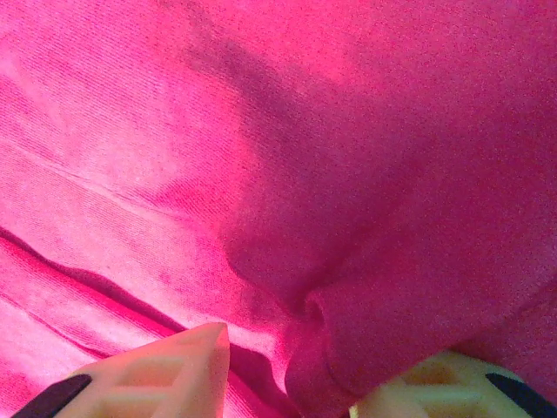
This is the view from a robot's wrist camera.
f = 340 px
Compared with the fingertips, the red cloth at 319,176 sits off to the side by 0.7 centimetres right.
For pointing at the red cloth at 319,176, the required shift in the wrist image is up.
